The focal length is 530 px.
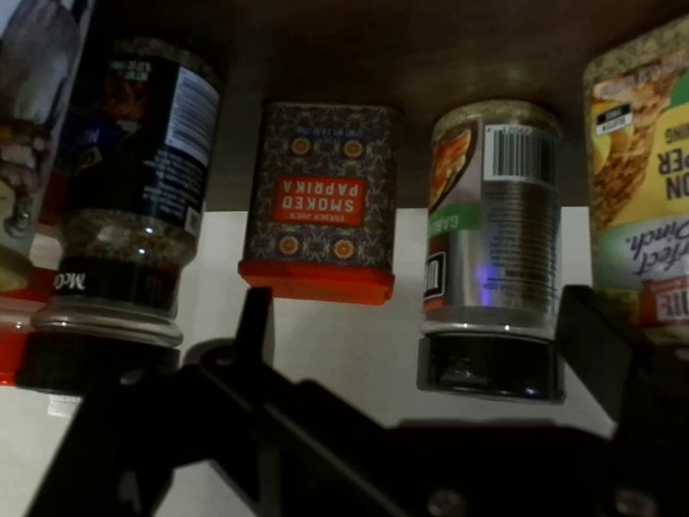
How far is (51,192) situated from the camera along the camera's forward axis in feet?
0.630

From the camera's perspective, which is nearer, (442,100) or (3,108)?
(3,108)

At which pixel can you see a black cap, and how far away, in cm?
(490, 368), 19.8 cm

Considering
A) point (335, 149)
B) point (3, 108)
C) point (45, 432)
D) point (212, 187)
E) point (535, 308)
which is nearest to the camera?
point (3, 108)

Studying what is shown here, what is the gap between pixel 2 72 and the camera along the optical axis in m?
0.135

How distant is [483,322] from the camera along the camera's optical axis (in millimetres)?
202

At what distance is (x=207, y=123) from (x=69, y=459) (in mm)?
150

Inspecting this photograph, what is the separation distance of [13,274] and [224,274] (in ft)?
1.044

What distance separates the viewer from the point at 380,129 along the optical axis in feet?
0.748

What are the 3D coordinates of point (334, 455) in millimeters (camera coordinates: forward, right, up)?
(81, -2, -30)

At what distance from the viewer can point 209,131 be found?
210mm

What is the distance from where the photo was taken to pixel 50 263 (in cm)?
19.8

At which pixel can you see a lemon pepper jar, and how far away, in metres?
[677,159], 0.160 metres

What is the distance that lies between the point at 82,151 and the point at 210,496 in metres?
0.331

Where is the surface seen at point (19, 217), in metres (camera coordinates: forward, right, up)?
(0.141, -0.089, 0.011)

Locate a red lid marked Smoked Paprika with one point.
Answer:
(321,194)

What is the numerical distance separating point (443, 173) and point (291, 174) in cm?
6.4

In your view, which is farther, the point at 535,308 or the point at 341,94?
the point at 341,94

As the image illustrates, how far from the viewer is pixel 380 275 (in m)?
0.212

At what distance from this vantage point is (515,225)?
0.209 metres

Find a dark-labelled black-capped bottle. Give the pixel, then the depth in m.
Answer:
[136, 159], 0.184 m
